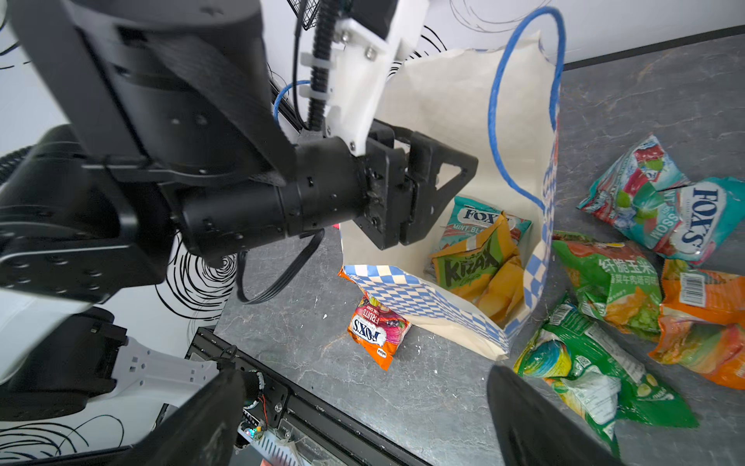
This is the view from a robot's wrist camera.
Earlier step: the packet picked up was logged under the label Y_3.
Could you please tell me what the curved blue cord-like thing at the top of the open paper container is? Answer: It is a handle of the paper bag.
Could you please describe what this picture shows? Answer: A robot arm with a black gripper is near an open paper bag holding colourful candy packets, with more packets lying around it on a grey surface.
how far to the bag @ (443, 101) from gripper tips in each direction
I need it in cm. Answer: Right: 11.6 centimeters; up: 7.5 centimeters; forward: 33.7 centimeters
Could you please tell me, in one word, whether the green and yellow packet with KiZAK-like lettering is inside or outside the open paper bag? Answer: Inside
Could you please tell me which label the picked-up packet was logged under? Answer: Label Y_3
